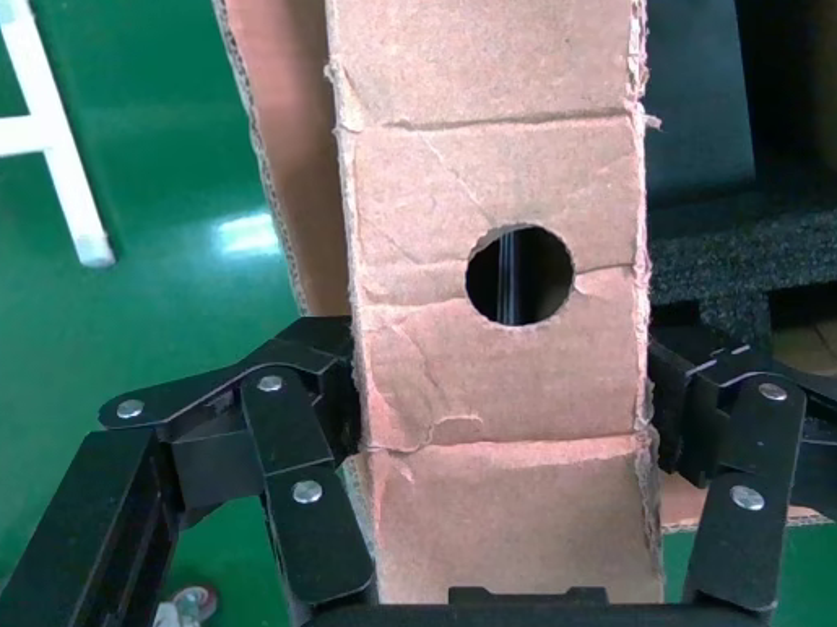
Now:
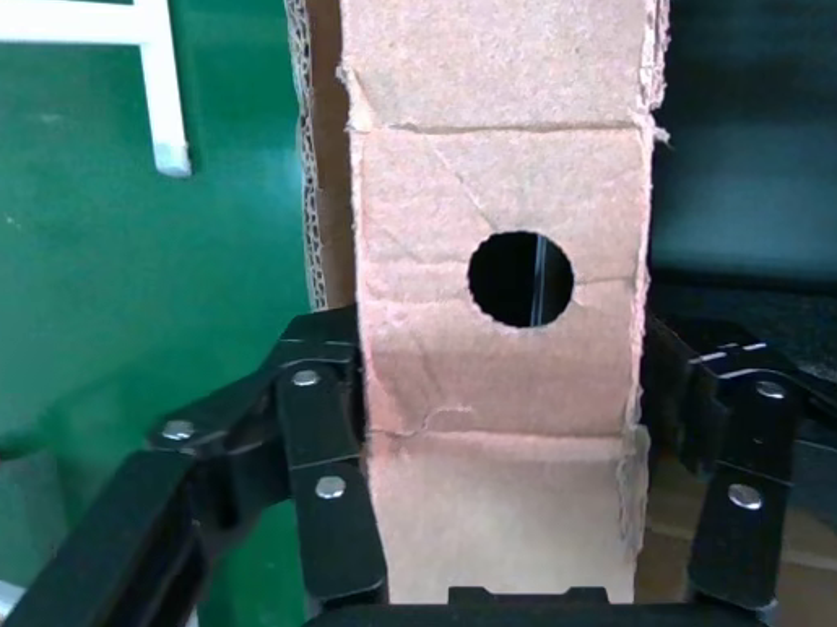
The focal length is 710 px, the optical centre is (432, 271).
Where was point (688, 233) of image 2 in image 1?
hidden
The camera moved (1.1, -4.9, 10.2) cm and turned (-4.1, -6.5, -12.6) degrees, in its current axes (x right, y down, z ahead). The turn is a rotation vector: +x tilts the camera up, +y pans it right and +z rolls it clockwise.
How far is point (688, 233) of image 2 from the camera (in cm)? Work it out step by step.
Same point in image 1: hidden, so can't triangulate
Depth ≈ 39.8 cm
